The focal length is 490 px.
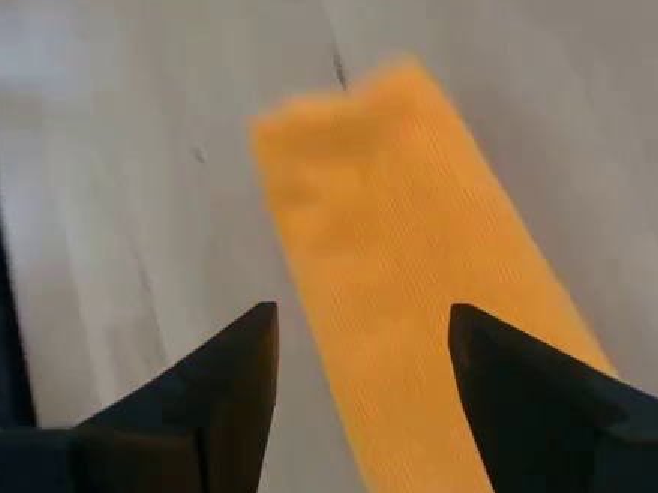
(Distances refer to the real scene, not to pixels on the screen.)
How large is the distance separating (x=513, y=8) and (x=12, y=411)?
345 millimetres

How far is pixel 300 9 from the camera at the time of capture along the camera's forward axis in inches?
10.53

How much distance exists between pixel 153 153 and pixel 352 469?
0.205 m

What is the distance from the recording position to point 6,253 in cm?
30.8

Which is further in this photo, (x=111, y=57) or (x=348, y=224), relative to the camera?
(x=111, y=57)

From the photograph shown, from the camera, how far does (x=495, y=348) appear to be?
0.084 meters

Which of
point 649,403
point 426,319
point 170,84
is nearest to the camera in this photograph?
point 649,403

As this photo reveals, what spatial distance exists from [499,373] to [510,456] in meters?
0.013

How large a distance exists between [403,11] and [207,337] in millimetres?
201

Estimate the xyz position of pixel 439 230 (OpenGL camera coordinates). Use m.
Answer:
(0.050, 0.007, -0.221)

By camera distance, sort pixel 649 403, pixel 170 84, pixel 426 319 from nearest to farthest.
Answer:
1. pixel 649 403
2. pixel 426 319
3. pixel 170 84

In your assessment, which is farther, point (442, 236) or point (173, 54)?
point (173, 54)

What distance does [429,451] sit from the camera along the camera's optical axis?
21.0cm

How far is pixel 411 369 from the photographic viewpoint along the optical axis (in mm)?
219

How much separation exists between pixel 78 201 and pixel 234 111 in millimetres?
115

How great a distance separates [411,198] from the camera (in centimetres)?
22.4

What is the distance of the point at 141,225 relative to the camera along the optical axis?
0.926 ft

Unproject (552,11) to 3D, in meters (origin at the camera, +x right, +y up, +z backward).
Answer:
(0.106, 0.112, -0.228)

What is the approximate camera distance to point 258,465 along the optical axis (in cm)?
8.6

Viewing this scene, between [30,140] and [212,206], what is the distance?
0.144 m

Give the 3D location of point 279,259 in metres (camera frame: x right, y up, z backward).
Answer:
(-0.026, -0.007, -0.254)

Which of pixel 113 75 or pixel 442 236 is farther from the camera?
pixel 113 75

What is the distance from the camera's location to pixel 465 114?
23.4cm
